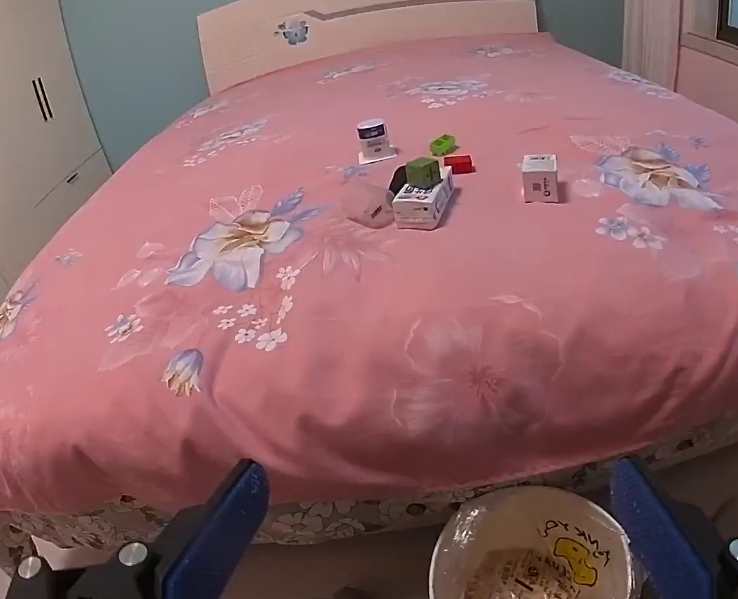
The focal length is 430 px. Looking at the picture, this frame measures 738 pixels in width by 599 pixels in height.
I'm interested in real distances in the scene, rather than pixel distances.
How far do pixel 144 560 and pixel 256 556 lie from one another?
2.736 feet

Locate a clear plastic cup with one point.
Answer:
(366, 203)

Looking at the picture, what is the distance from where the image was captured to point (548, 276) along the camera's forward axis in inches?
15.10

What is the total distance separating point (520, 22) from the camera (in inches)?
73.28

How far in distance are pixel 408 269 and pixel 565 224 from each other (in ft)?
0.62

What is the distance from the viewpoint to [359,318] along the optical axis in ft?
1.30

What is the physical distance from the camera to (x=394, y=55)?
169.3 centimetres

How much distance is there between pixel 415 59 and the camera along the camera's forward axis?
153.0cm

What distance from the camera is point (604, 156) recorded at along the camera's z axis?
0.57 meters

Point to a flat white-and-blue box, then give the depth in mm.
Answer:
[424,203], 475 mm

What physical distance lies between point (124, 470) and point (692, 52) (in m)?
2.45

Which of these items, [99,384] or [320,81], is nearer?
[99,384]

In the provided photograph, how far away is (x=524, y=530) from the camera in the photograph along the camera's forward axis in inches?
21.52

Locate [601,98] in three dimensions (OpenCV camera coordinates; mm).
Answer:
(528, -501, 836)

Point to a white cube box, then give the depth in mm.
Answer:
(540, 178), 477 mm

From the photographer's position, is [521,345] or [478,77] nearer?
[521,345]

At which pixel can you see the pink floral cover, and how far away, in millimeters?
[508, 334], 354 millimeters

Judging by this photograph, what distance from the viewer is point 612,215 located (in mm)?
437

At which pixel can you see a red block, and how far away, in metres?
(459, 163), 0.602 metres

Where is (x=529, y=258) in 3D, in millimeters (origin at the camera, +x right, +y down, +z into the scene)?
(160, -43, 409)

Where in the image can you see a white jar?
[373,140]

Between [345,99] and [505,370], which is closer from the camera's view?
[505,370]

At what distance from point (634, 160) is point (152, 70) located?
8.315 ft
